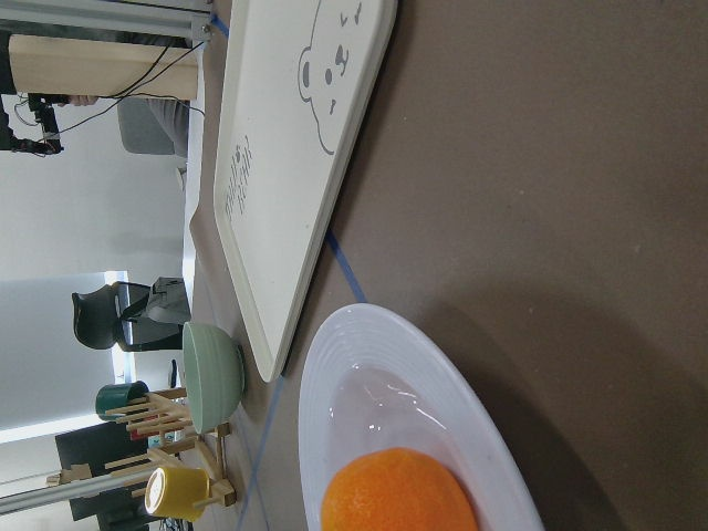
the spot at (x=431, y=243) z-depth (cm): 24
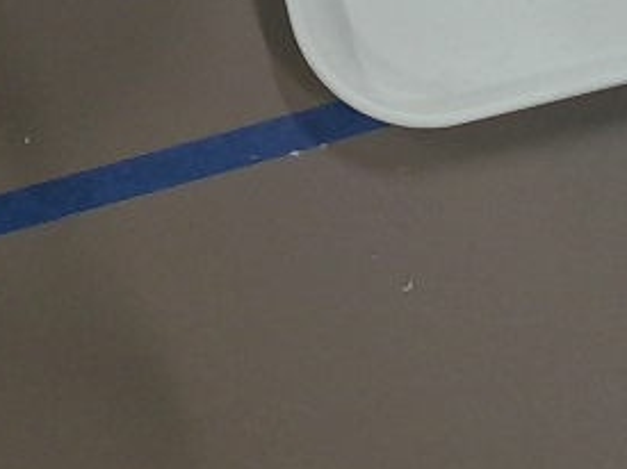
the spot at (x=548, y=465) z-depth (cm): 27
